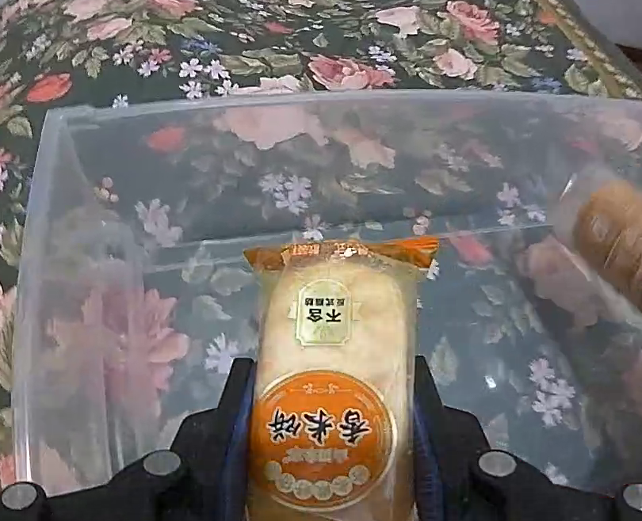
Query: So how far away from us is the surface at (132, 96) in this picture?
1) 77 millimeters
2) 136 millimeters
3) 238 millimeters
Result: 3
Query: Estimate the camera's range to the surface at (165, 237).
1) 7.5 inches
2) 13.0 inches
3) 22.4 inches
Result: 1
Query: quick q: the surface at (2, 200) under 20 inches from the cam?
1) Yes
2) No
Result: 1
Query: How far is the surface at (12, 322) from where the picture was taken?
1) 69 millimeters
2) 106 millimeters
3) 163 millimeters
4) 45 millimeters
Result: 3
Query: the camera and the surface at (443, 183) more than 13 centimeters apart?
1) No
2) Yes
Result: 2
